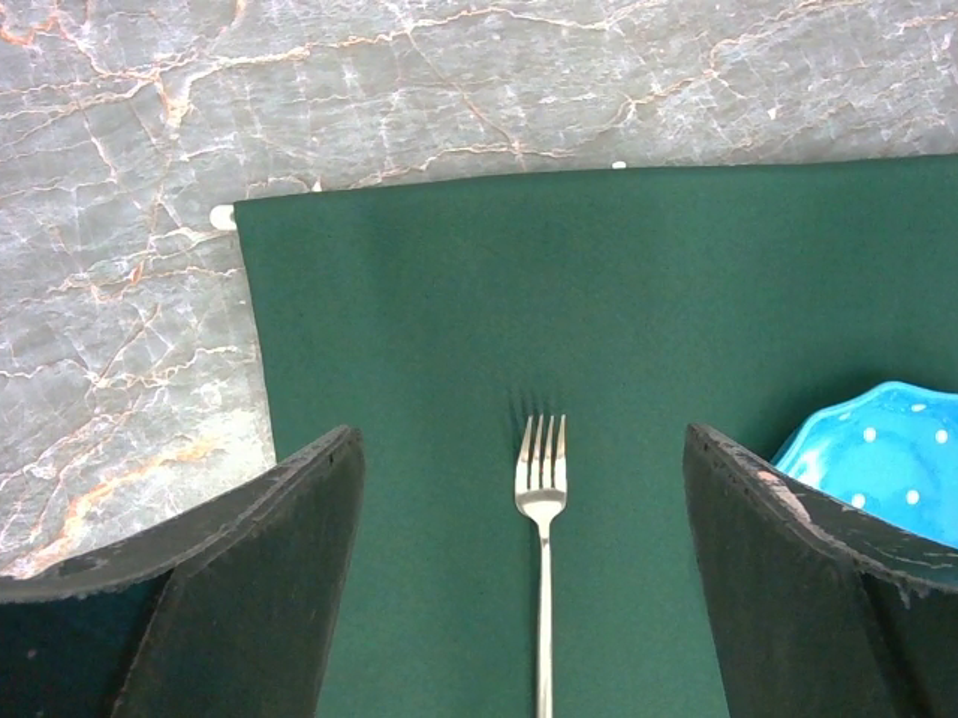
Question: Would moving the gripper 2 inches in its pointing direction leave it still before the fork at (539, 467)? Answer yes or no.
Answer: Yes.

